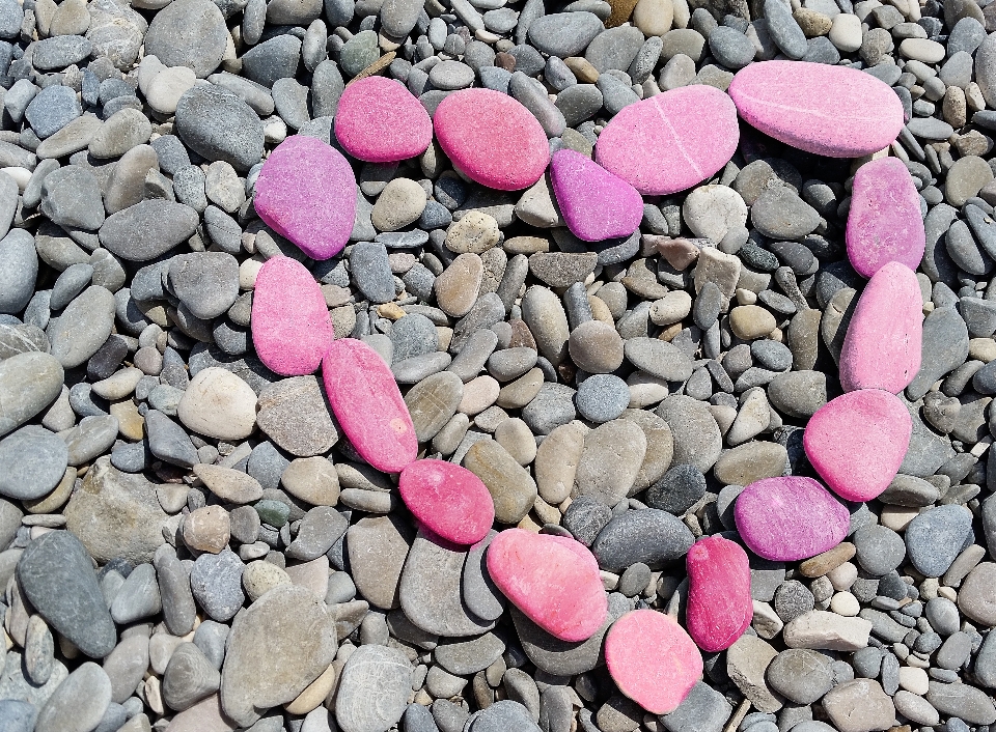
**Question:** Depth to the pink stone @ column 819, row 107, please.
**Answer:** Approximately 51 centimeters.

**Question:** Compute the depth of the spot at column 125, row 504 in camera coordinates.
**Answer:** Approximately 46 centimeters.

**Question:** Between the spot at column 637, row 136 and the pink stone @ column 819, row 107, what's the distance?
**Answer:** Approximately 8 centimeters.

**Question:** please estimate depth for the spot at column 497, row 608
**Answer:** Approximately 46 centimeters.

